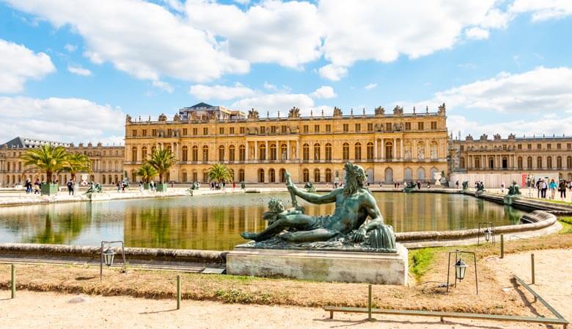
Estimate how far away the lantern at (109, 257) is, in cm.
730.5
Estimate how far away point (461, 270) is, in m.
6.260
